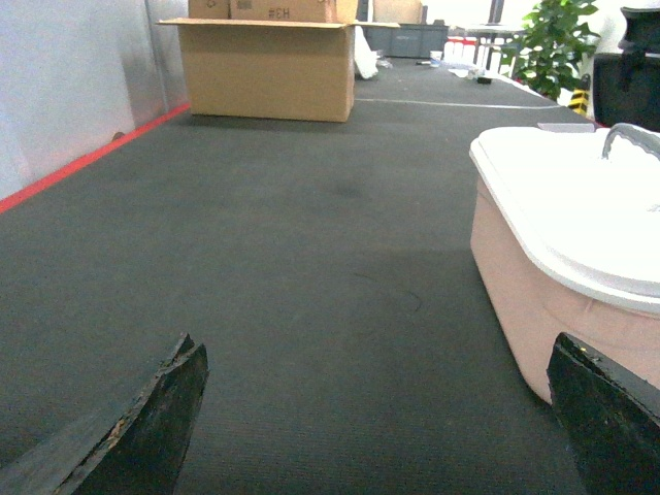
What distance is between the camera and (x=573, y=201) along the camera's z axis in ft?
1.062

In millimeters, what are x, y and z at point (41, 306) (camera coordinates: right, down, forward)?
(-321, 53, 446)

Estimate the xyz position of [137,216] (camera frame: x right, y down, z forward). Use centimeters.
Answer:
(-31.1, -6.5, 64.0)

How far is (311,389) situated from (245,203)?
1.331 feet

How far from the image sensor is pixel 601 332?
0.268 m

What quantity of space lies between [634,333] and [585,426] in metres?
0.219

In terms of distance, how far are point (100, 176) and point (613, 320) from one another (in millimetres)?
832

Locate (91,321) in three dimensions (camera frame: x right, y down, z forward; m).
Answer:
(-0.256, 0.066, 0.428)

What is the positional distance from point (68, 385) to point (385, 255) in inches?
14.61

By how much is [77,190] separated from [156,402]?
30.86 inches

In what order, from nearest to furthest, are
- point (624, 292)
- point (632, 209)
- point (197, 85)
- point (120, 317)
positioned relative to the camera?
point (624, 292)
point (632, 209)
point (120, 317)
point (197, 85)

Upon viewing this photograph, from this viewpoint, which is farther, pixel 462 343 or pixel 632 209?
pixel 462 343

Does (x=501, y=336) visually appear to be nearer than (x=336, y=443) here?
No

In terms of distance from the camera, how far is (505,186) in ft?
1.204

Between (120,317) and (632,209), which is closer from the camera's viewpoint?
(632,209)

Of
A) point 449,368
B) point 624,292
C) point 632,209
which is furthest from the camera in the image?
point 449,368

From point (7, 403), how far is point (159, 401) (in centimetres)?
36.6

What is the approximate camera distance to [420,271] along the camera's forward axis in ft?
1.696

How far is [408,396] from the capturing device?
356 mm

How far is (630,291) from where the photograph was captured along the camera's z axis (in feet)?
0.786

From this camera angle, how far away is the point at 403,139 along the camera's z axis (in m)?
1.034

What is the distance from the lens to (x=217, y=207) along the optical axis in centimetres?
67.2

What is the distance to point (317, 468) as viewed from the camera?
0.999 feet
